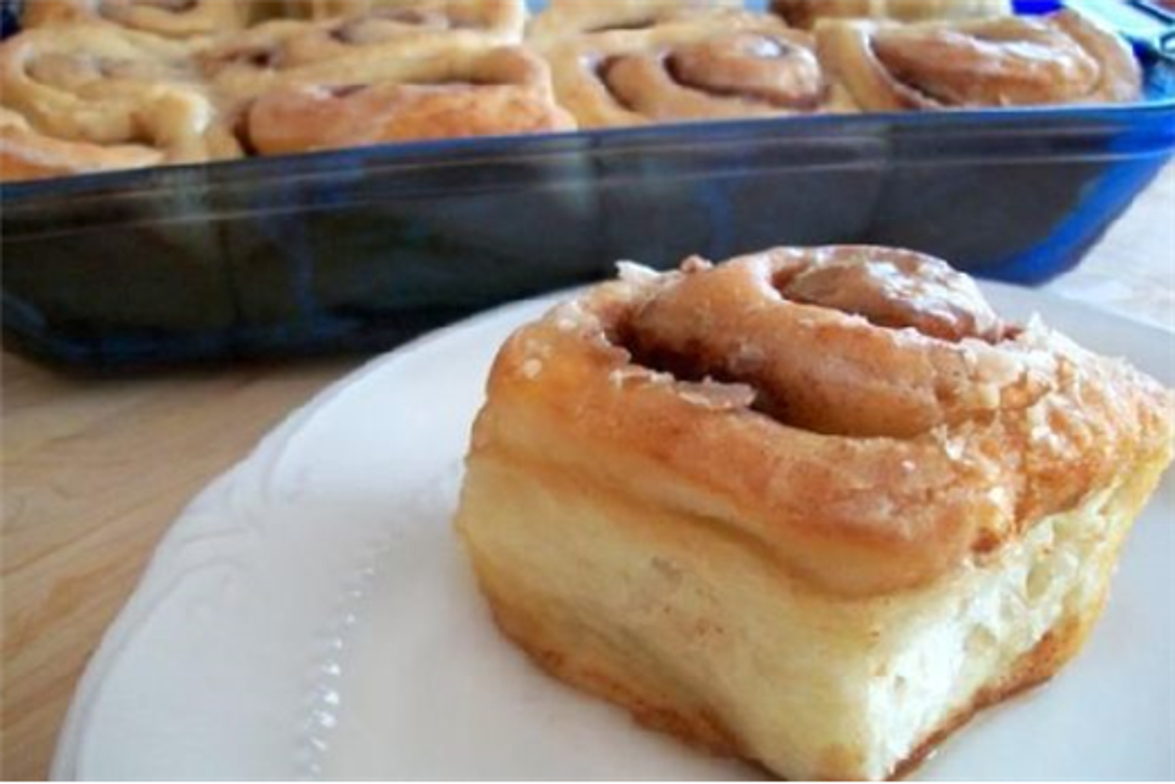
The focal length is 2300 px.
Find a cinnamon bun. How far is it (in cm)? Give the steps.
Position in the image: (412, 106)
Edges: (247, 126), (551, 90)
Apparent size = √((551 − 247)² + (126 − 90)²) = 306 px
Real size ≈ 7.8 cm
Depth = focal length × real size / apparent size = 2300 × 7.8 / 306 = 58.6 cm
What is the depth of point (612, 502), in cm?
43.3
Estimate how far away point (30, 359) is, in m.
0.57
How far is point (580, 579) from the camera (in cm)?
44.5
